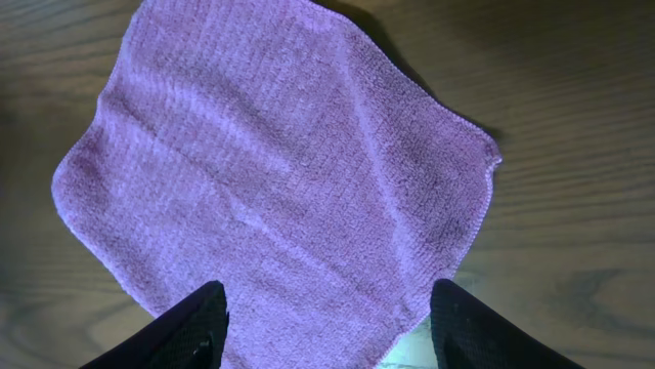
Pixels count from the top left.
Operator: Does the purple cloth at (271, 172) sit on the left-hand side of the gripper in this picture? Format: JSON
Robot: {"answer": true}
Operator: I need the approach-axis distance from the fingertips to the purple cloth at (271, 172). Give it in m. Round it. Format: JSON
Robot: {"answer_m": 0.16}
